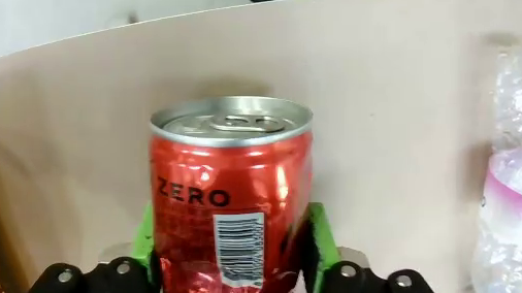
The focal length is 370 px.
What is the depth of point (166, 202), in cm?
11.0
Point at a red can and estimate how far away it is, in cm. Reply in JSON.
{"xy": [231, 164], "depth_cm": 10.1}
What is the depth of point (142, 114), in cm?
14.2
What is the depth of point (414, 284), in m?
0.095
